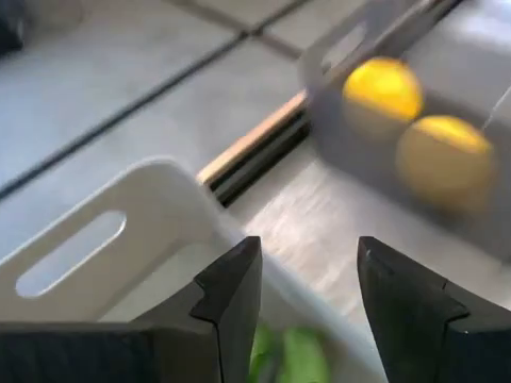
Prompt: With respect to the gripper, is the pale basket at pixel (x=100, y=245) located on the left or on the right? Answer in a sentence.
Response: The side of the gripper that the pale basket at pixel (x=100, y=245) is on is the left.

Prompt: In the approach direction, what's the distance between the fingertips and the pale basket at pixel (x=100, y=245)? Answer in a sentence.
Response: The axial distance from the jaws to the pale basket at pixel (x=100, y=245) is 7.2 cm.

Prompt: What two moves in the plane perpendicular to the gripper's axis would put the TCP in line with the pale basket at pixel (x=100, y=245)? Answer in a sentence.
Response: The in-plane displacement from the gripper axis to the pale basket at pixel (x=100, y=245) amounts to 11.1 cm to the left and 3.6 cm down.

